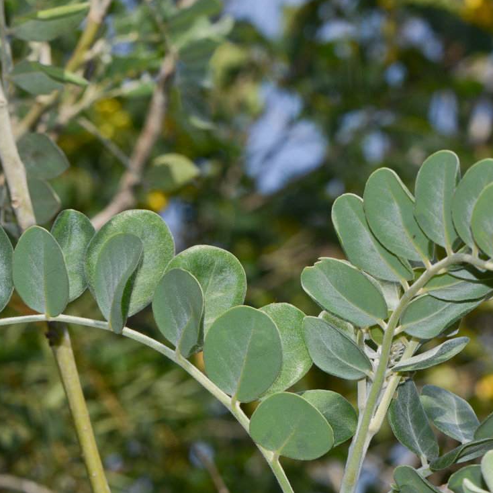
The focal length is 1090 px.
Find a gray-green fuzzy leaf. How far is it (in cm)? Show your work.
Pixel: (41, 272)
Edge pixels: (29, 227), (51, 316)
Size in pixels = √((51 − 29)² + (316 − 227)²) = 92 px
Physical size ≈ 2.9 cm
Distance from the camera = focal length × physical size / size in pixels = 1090 × 2.9 / 92 = 34.4 cm
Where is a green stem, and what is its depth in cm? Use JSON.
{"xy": [361, 443], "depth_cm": 31.5}
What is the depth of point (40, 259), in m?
0.340
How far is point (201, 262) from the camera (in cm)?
34.3
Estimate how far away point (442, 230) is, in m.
0.311
